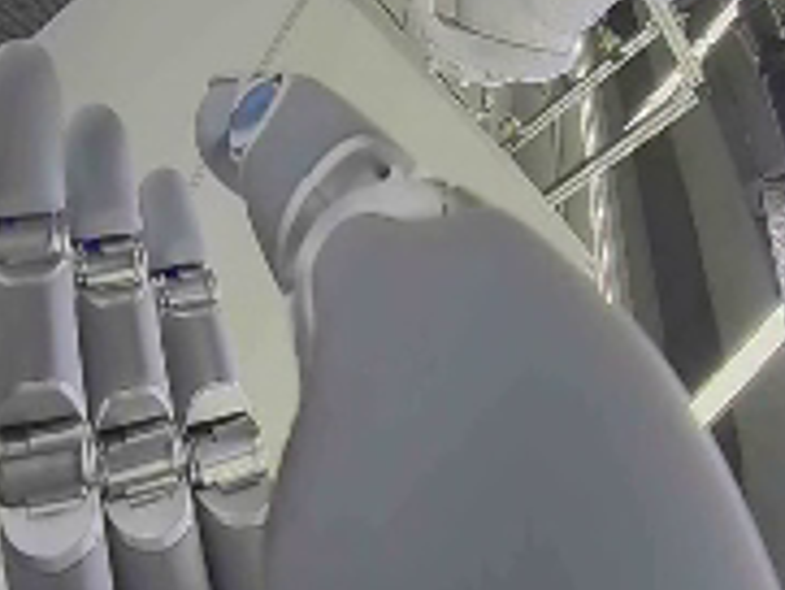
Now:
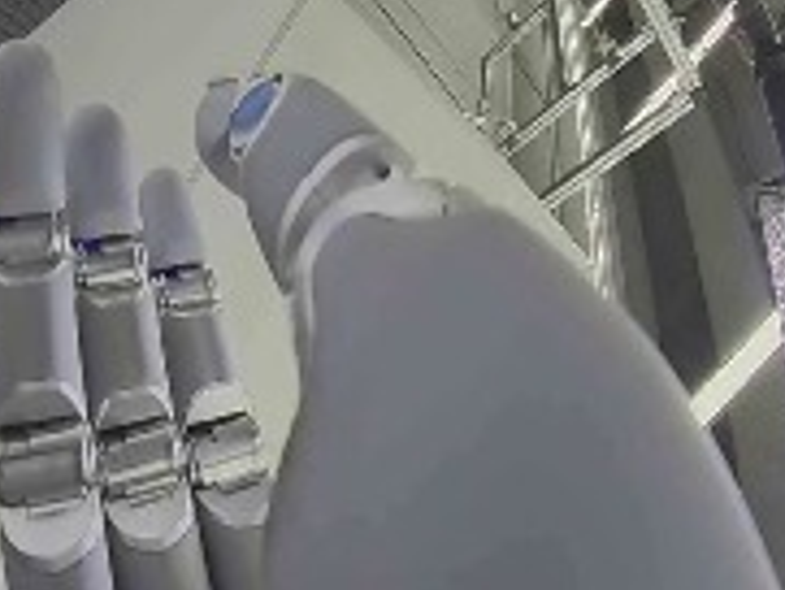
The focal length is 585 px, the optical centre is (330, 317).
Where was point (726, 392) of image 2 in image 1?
[729, 389]
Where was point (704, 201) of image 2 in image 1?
[709, 197]
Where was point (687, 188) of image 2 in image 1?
[691, 184]
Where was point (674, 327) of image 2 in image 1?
[678, 323]
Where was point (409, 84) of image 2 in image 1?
[412, 82]
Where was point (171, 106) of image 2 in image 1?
[171, 106]
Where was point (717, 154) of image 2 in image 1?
[721, 149]
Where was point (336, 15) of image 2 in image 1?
[338, 13]
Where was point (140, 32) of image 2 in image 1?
[143, 32]
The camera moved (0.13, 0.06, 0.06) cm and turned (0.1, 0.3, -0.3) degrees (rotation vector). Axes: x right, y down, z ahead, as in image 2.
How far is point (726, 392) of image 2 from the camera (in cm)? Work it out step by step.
In image 1: (729, 389)
Lens distortion: too large to triangulate
Estimated depth ≈ 143.7 cm
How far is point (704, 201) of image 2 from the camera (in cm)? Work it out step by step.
In image 1: (709, 197)
Lens distortion: too large to triangulate
Estimated depth ≈ 212.7 cm
